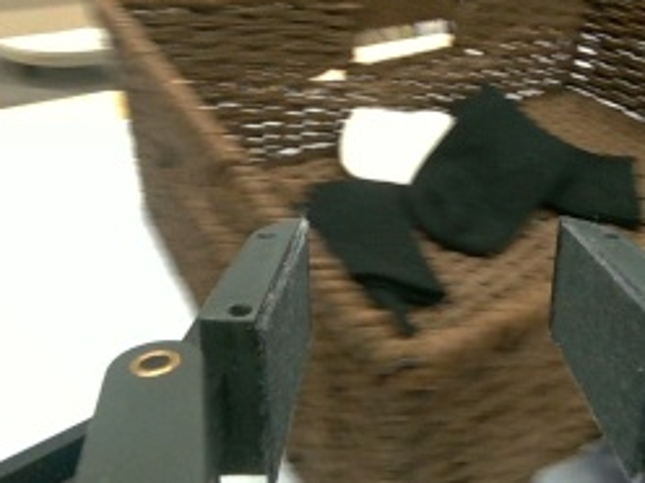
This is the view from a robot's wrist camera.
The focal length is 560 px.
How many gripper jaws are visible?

Two

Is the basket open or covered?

The basket is open at the top.

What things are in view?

A brown woven basket, black and white cloth items, gripper jaws, a white surface

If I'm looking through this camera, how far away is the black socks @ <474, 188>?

33.3 cm

